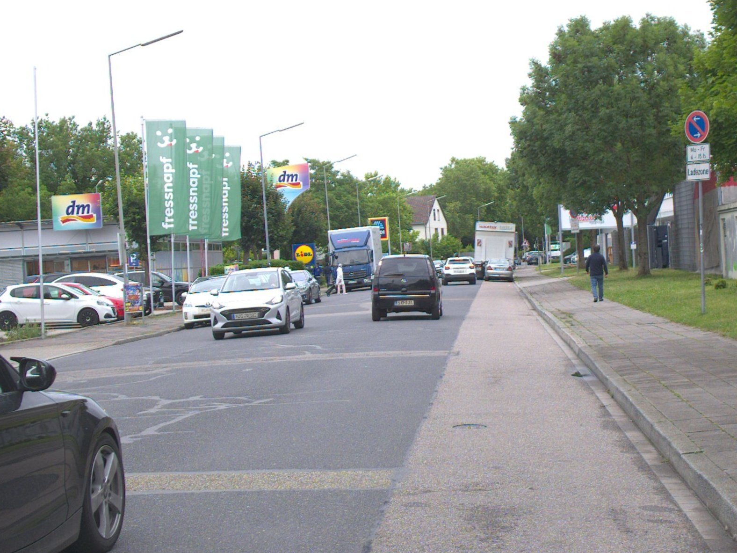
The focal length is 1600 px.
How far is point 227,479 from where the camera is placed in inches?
431

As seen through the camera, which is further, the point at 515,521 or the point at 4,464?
the point at 515,521

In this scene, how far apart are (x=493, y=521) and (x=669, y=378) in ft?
28.3

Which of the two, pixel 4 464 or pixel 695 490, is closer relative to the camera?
pixel 4 464

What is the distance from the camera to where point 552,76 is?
6321cm

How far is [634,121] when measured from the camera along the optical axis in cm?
5949

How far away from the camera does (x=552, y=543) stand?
8.45m

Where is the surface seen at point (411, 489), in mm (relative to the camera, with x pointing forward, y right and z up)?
(10375, 279, -1368)

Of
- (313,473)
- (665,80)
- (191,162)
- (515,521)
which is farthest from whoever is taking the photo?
(665,80)

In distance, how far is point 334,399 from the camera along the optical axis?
17254 mm

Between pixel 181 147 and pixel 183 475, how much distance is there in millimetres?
45458

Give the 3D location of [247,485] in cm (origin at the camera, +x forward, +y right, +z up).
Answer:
(1057, -80, -137)

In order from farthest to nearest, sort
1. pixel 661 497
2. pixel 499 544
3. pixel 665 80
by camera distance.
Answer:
pixel 665 80 → pixel 661 497 → pixel 499 544

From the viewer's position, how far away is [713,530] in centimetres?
901

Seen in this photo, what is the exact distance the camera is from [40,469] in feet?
23.7

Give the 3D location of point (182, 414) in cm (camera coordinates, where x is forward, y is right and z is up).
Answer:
(1611, -187, -137)

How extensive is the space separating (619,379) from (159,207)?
50.9 meters

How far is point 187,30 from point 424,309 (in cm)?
1463

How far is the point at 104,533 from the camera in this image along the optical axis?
26.3 ft

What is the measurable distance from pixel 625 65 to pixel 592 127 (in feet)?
8.78

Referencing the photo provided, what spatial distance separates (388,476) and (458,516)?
1700mm

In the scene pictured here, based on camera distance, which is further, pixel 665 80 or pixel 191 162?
pixel 665 80

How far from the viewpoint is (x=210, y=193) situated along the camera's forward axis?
5970cm
